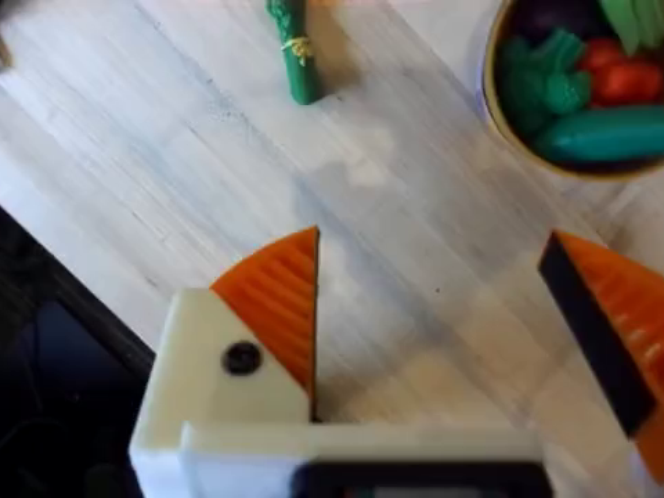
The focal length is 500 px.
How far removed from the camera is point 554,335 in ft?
1.43

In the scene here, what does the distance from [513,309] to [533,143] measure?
0.14m

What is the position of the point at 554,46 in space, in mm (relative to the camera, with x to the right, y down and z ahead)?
(152, -139, 356)

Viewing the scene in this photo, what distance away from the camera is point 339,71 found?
1.365 ft

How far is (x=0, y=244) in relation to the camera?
4.292 feet

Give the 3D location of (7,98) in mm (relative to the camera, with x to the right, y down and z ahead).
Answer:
(-291, -135, 438)

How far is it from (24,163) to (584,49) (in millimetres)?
465

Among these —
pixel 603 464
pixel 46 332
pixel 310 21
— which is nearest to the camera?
pixel 310 21

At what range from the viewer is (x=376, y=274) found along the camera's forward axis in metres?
0.44

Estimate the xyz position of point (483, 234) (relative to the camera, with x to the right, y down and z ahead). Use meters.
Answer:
(0.126, -0.012, 0.427)

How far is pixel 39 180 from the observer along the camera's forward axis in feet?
1.46

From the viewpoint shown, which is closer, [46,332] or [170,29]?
[170,29]

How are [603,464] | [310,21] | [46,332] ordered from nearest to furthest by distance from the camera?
[310,21], [603,464], [46,332]

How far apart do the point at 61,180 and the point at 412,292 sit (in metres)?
0.33

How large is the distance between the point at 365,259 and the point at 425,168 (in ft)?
0.30

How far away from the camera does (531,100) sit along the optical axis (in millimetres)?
361

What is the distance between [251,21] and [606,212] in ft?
1.08

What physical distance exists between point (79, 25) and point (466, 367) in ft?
1.47

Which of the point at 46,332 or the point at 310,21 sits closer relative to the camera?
the point at 310,21

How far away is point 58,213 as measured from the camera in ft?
1.47

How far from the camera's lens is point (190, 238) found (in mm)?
443

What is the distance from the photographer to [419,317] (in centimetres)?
44.0
